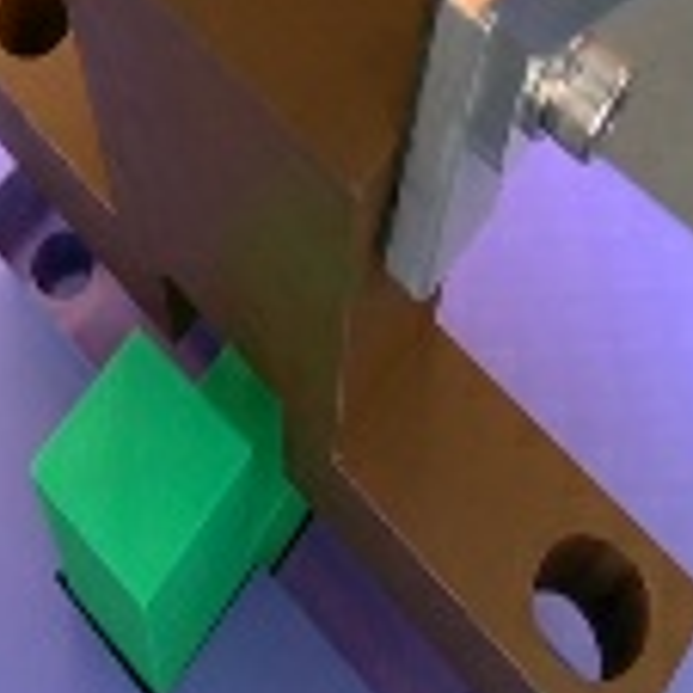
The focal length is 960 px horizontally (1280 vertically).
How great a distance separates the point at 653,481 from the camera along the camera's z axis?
24.8cm

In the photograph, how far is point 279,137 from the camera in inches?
5.24

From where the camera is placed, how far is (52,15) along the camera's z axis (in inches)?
9.60

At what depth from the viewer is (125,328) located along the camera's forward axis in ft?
0.879

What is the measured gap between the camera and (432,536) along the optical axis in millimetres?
190

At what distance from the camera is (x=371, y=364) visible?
0.181m

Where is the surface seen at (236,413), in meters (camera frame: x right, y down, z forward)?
(-0.022, 0.010, 0.188)

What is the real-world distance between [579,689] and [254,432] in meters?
0.068

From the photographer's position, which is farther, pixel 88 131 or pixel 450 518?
pixel 88 131

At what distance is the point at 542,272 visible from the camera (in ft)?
0.874

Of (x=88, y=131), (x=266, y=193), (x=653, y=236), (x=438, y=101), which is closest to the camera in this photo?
(x=438, y=101)

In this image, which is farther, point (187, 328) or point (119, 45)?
point (187, 328)

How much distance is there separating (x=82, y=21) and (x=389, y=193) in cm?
6.3

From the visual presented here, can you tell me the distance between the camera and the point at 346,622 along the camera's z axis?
248mm

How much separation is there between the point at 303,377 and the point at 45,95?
0.302 ft

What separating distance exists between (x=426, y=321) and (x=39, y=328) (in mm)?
104

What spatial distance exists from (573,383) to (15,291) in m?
0.146

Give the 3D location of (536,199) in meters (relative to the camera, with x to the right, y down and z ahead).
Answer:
(0.052, -0.031, 0.275)

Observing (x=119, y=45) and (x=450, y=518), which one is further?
(x=450, y=518)

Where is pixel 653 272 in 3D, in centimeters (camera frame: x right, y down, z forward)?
(8.1, -1.5, 27.0)

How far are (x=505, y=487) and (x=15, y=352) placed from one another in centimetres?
12.5

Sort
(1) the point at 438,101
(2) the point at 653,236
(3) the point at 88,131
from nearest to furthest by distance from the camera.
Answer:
1. (1) the point at 438,101
2. (3) the point at 88,131
3. (2) the point at 653,236

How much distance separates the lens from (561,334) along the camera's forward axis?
0.853 ft
